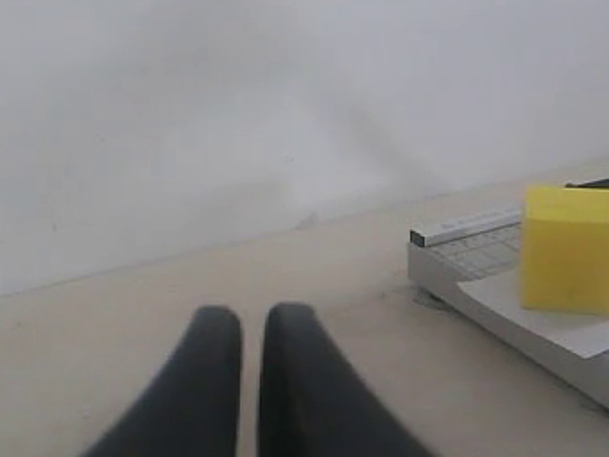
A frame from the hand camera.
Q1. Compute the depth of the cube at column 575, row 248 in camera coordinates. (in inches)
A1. 21.4 in

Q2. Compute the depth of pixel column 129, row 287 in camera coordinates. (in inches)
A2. 27.9 in

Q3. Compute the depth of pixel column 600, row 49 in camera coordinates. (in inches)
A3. 33.8 in

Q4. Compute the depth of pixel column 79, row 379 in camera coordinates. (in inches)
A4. 23.0 in

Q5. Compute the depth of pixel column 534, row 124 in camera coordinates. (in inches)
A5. 33.6 in

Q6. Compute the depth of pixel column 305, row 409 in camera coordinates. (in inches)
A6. 3.5 in

